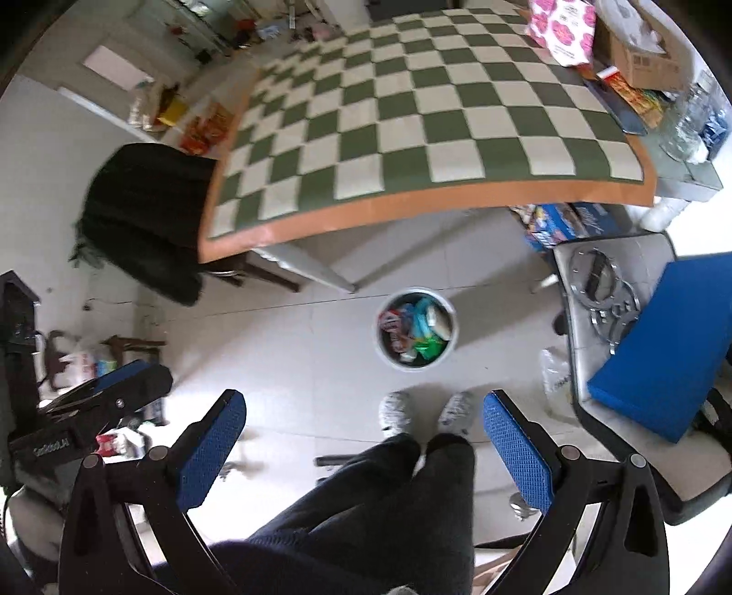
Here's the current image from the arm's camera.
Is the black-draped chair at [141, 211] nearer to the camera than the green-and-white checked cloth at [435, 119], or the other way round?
The nearer one is the green-and-white checked cloth.
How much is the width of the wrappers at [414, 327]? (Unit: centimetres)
19.0 centimetres wide.
